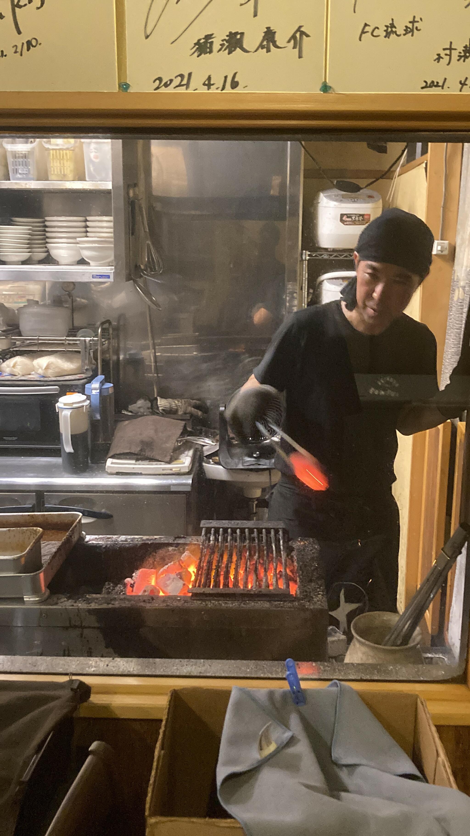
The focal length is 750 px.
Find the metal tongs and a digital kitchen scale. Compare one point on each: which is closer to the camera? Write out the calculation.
Metal tongs: pixel (295, 446), depth ≈ 196.8 cm
Digital kitchen scale: pixel (152, 465), depth ≈ 241.3 cm
Depths: 196.8 < 241.3
Answer: metal tongs
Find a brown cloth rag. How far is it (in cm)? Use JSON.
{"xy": [147, 438], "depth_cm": 230.1}
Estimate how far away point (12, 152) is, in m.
2.58
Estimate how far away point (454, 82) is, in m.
1.31
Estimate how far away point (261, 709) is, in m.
1.37
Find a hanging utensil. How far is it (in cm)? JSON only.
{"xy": [150, 251], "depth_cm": 215.4}
